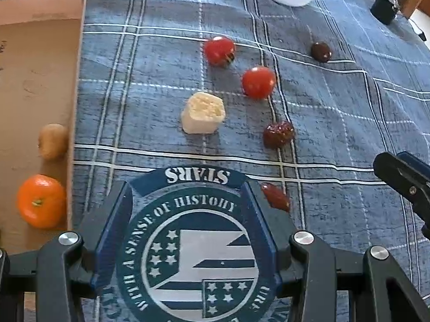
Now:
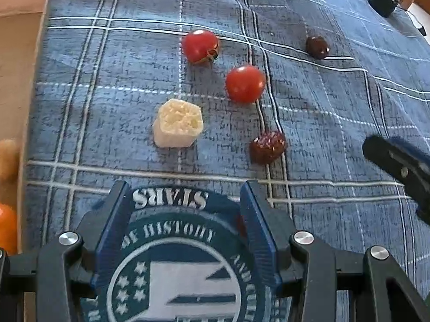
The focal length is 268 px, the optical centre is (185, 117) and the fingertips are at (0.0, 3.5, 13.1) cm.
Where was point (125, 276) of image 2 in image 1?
[158, 242]
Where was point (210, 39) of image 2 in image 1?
[227, 45]
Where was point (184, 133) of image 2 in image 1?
[209, 120]
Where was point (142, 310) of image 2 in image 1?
[172, 274]
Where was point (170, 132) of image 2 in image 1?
[197, 119]
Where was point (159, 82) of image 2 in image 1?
[184, 80]
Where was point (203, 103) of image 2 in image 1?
[223, 98]
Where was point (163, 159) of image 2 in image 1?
[191, 143]
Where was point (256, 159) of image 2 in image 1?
[269, 144]
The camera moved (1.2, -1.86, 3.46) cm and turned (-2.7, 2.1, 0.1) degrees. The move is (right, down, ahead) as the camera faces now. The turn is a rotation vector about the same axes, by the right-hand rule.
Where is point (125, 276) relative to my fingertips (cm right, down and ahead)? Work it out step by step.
Match in image 1: (158, 242)
Lens distortion: too large to triangulate
Estimated depth: about 14.1 cm
Right of the camera: about -3.7 cm
Down from the camera: about 9.8 cm
From the fingertips = (right, down, depth) - fingertips = (-3.7, 9.8, 14.1) - (0.0, 3.5, 13.1) = (-3.7, 6.3, 1.0) cm
Between the fingers? no
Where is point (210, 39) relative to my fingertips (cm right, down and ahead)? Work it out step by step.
Match in image 1: (227, 45)
Lens distortion: small
Without the rotation = (227, 45) rotated by (2.7, -2.1, -0.1) degrees = (217, 32)
Parallax in x = 217 - 210 = 7 px, too small to triangulate
Estimated depth: about 22.2 cm
Right of the camera: about 2.1 cm
Down from the camera: about -6.7 cm
From the fingertips = (right, down, depth) - fingertips = (2.1, -6.7, 22.2) - (0.0, 3.5, 13.1) = (2.1, -10.2, 9.1) cm
Between the fingers? no
